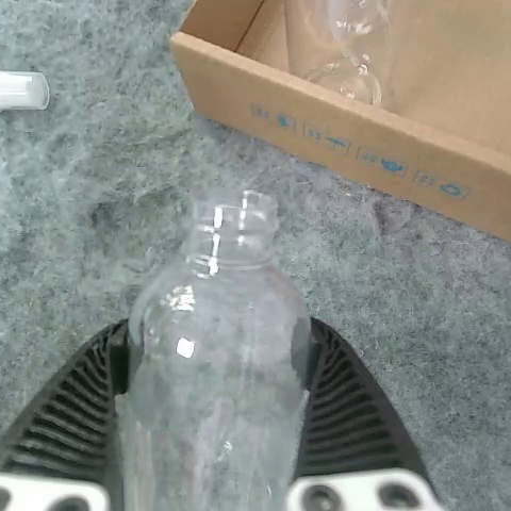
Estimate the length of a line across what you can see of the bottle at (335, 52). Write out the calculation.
True size ≈ 5.2 cm
Edge pixels: (289, 52), (393, 52)
Apparent size = 393 − 289 = 104 px
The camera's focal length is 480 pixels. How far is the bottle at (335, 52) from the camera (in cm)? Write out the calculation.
Depth = focal length × true size / apparent size = 480 × 5.2 / 104 = 24.0 cm
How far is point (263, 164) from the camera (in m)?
0.236
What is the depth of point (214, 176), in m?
0.233
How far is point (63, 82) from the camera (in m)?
0.256
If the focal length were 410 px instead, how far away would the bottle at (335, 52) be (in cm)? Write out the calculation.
Depth = focal length × true size / apparent size = 410 × 5.2 / 104 = 20.5 cm
